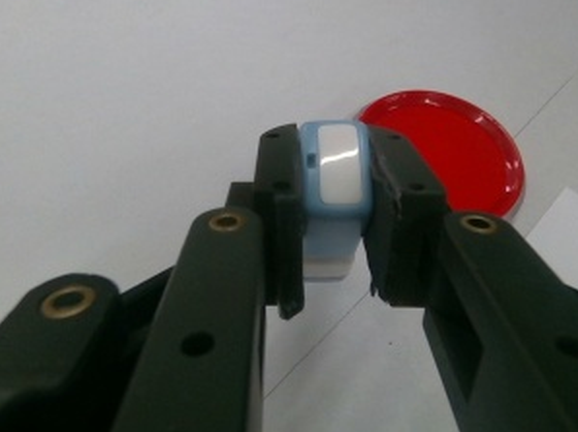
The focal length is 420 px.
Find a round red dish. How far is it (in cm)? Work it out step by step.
Position in the image: (462, 140)
Edge pixels: (399, 93), (514, 203)
Span in the image = √((514 − 399)² + (203 − 93)²) = 159 px
Actual span ≈ 7.0 cm
Depth = focal length × actual span ÷ span in the image = 420 × 7.0 ÷ 159 = 18.5 cm
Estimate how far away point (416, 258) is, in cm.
8.9
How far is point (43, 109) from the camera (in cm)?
19.8
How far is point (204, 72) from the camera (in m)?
0.22
